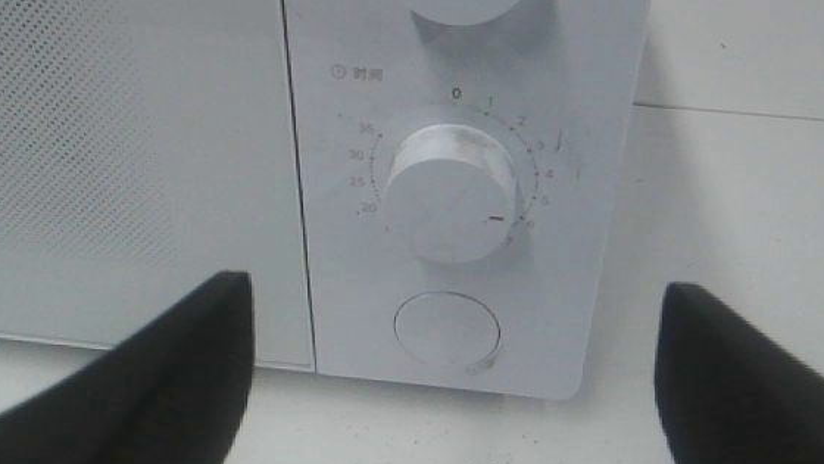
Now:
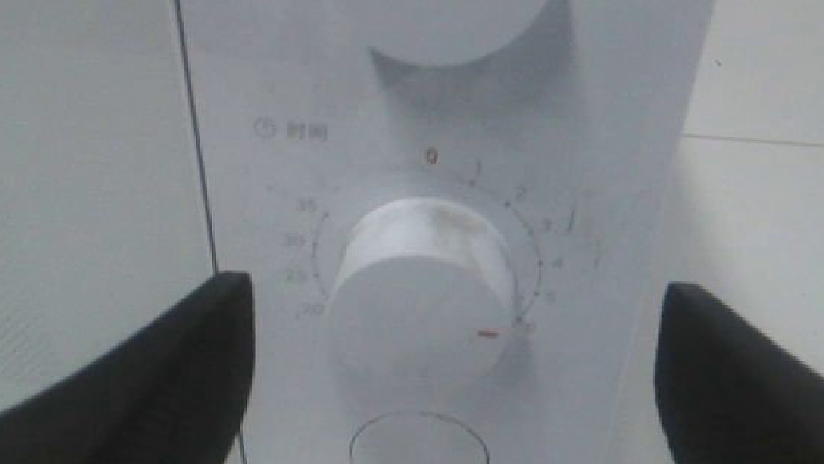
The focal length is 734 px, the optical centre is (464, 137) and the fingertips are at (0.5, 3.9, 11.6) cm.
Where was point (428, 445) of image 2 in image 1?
[454, 319]
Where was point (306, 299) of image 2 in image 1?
[364, 200]
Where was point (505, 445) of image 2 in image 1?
[512, 320]
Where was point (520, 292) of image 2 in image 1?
[521, 196]
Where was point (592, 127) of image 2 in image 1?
[571, 73]
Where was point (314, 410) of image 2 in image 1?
[367, 288]
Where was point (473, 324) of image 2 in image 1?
[486, 211]
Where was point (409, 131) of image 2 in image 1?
[441, 75]
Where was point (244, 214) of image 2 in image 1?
[322, 135]
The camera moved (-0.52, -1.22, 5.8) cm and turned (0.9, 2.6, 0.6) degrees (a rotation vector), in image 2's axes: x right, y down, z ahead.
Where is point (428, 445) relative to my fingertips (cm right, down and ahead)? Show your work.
Match in image 1: (454, 319)
Lens distortion: small
Without the rotation = (454, 319) rotated by (-0.9, -2.6, -0.6) degrees = (423, 332)
Disparity in y = 332 - 445 = -113 px
Pixels from centre = 332 - 137 = 195 px
Depth = (focal length · move down - pixels from centre · move ahead) / disparity = (734 · (-1.22) - 195 · 5.8) / (-113) = (-895.48 - 1131) / (-113) = -2026.48 / (-113) = 17.9 cm
Right of the camera = (x - centre x) · depth / focal length = (428 - 464) · 17.9 / 734 = -0.9 cm
Down from the camera = (y - centre y) · depth / focal length = (445 - 137) · 17.9 / 734 = 7.5 cm
From the fingertips = (right, down, depth) - fingertips = (-0.9, 7.5, 17.9) - (0.5, 3.9, 11.6) = (-1.4, 3.6, 6.3) cm
Is that point where the fingertips would close? no
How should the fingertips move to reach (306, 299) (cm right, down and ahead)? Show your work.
Match in image 1: (364, 200)
Lens distortion: small
Without the rotation = (364, 200) rotated by (-0.9, -2.6, -0.6) degrees = (330, 213)
Disparity in y = 213 - 299 = -86 px
Pixels from centre = 213 - 137 = 76 px
Depth = (focal length · move down - pixels from centre · move ahead) / disparity = (734 · (-1.22) - 76 · 5.8) / (-86) = (-895.48 - 440.8) / (-86) = -1336.28 / (-86) = 15.5 cm
Right of the camera = (x - centre x) · depth / focal length = (306 - 464) · 15.5 / 734 = -3.3 cm
Down from the camera = (y - centre y) · depth / focal length = (299 - 137) · 15.5 / 734 = 3.4 cm
From the fingertips = (right, down, depth) - fingertips = (-3.3, 3.4, 15.5) - (0.5, 3.9, 11.6) = (-3.8, -0.5, 3.9) cm
Is that point where the fingertips would close? no
